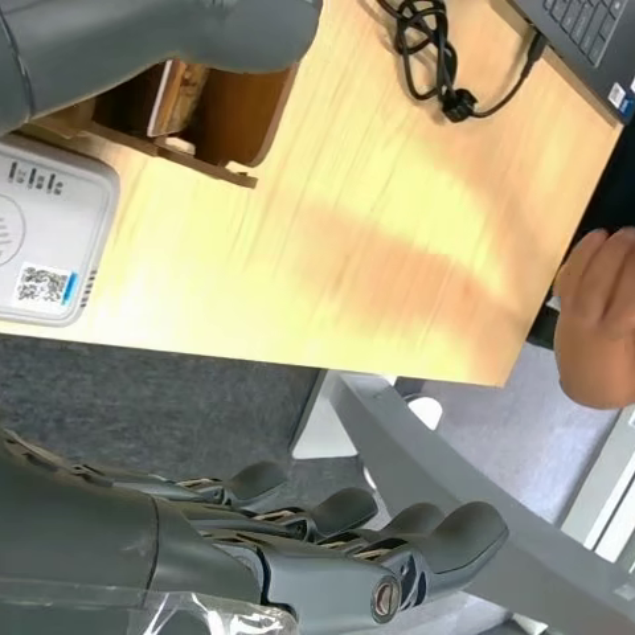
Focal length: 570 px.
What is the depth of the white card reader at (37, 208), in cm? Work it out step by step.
Actual span ≈ 8.5 cm
Edges: (4, 318), (55, 149)
Span in the image = sqrt((55 - 4)^2 + (318 - 149)^2) = 177 px
Depth = focal length * actual span / span in the image = 570 * 8.5 / 177 = 27.4 cm
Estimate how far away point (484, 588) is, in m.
1.245
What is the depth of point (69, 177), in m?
0.266
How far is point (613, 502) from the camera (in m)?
3.690
